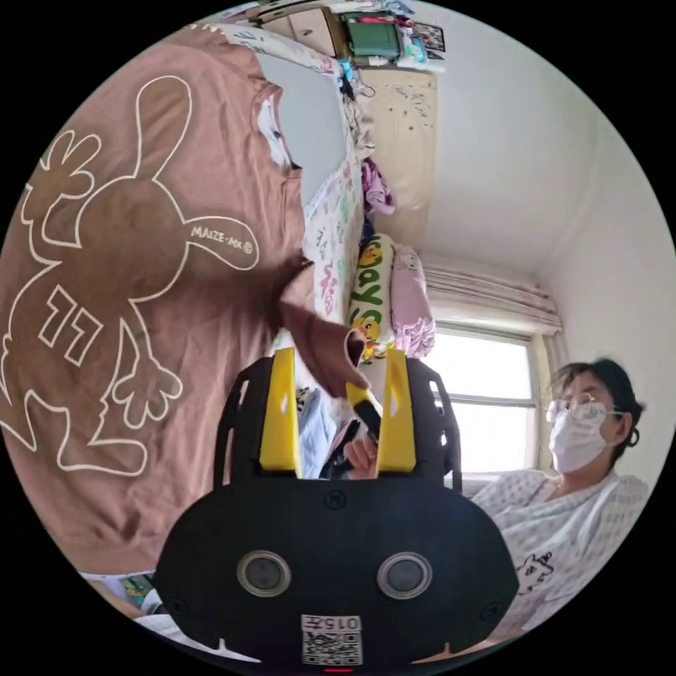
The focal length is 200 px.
additional distance the surface at (474, 239) beyond the surface at (164, 324) = 5 feet.
distant one of the surface at (493, 269), the surface at (175, 441) = The surface at (493, 269).
lens-to-surface at (475, 423) distance = 5 feet.
distance camera to the surface at (501, 401) = 5 feet.
